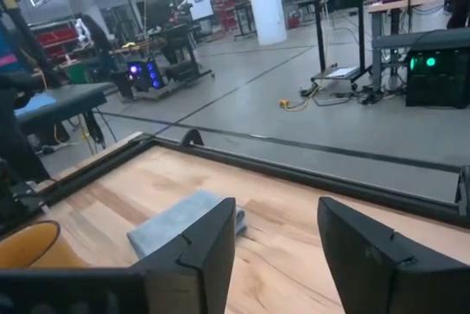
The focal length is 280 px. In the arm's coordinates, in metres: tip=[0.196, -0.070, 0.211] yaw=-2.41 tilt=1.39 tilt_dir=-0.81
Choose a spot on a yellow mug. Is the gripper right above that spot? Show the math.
Yellow mug: pixel (35, 248)
Spot straight below the gripper: below the picture
Gap right in the picture ≈ -0.361 m
Gap up in the picture ≈ 0.195 m
Picture right, in the arm's axes = (cos(yaw), sin(yaw)) = (cos(-2.41), sin(-2.41)) = (-0.744, -0.668)
Picture up, in the arm's axes = (-sin(yaw), cos(yaw)) = (0.668, -0.744)
Move = gap right × picture right + gap up × picture up = -0.361 × (-0.744, -0.668) + 0.195 × (0.668, -0.744) = (0.399, 0.096) m
Goal = tip + move = (0.196, -0.070) + (0.399, 0.096) = (0.595, 0.026) m
Distance to move = √(0.399² + 0.096²) = 0.410 m
Lined up (within 0.02 m)? 0.410 ≥ 0.02, so no
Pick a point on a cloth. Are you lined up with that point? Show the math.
Cloth: pixel (168, 223)
Spot straight below the gripper: below the picture
Gap right in the picture ≈ -0.196 m
Gap up in the picture ≈ 0.267 m
Picture right, in the arm's axes = (cos(yaw), sin(yaw)) = (cos(-2.41), sin(-2.41)) = (-0.744, -0.668)
Picture up, in the arm's axes = (-sin(yaw), cos(yaw)) = (0.668, -0.744)
Move = gap right × picture right + gap up × picture up = -0.196 × (-0.744, -0.668) + 0.267 × (0.668, -0.744) = (0.324, -0.068) m
Goal = tip + move = (0.196, -0.070) + (0.324, -0.068) = (0.520, -0.138) m
Distance to move = √(0.324² + (-0.068)²) = 0.331 m
Lined up (within 0.02 m)? 0.331 ≥ 0.02, so no
